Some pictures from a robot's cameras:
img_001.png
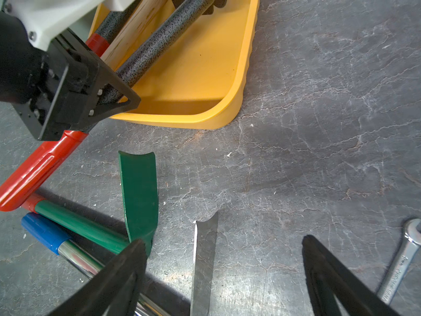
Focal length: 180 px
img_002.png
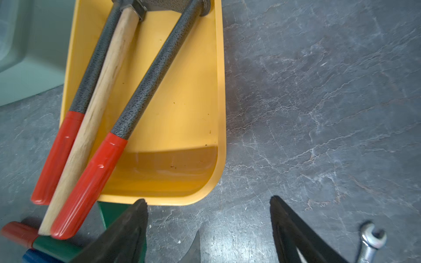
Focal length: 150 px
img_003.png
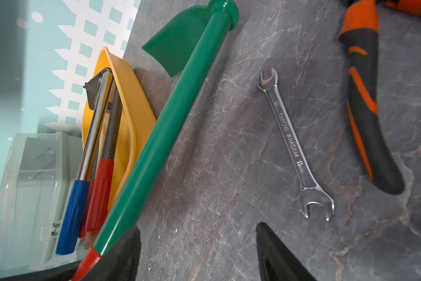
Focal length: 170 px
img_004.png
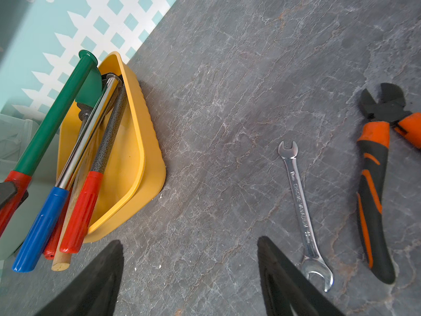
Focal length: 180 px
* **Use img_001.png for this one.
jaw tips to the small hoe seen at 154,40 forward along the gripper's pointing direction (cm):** 17.9
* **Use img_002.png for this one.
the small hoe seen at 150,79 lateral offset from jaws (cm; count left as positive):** 7.7
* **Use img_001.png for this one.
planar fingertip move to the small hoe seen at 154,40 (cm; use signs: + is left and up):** (8.2, 10.5)
